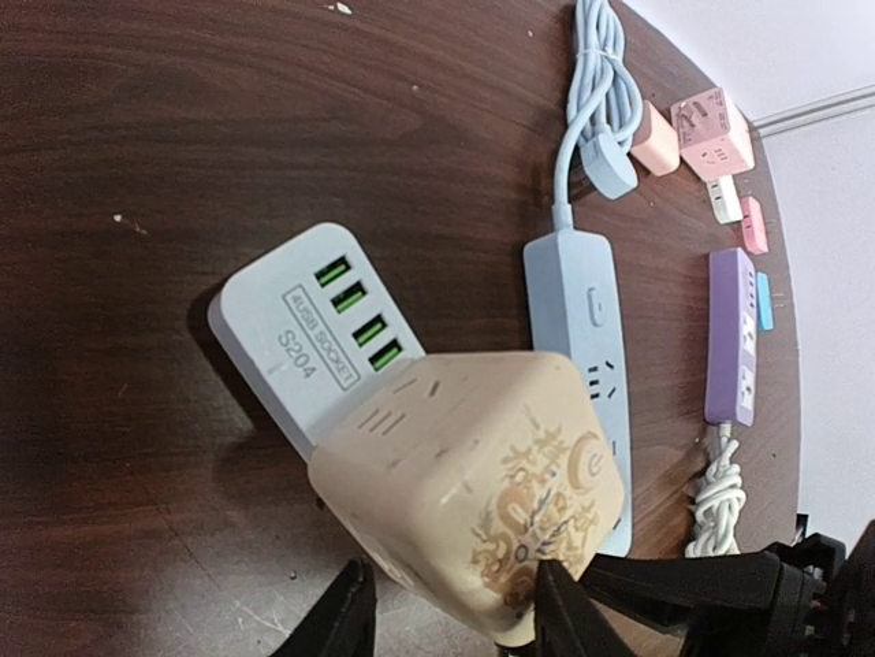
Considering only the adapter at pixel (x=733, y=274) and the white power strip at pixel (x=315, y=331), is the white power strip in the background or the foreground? the foreground
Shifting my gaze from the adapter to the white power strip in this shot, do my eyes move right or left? left
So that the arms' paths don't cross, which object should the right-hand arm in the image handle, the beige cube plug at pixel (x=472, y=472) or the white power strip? the beige cube plug
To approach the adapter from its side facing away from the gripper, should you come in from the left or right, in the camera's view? right
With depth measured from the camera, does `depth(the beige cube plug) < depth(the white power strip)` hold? yes
